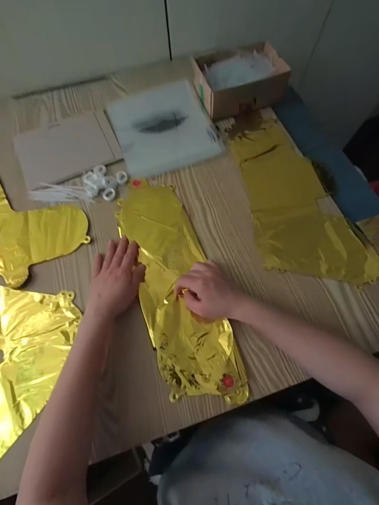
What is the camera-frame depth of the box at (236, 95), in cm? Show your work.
Edge pixels: (196, 92), (289, 66)
Physical size across the line of sight ≈ 22.4 cm
Apparent size = √((289 − 196)² + (92 − 66)²) = 97 px
Focal length ≈ 240 px
Distance from the camera = focal length × physical size / apparent size = 240 × 22.4 / 97 = 55.4 cm
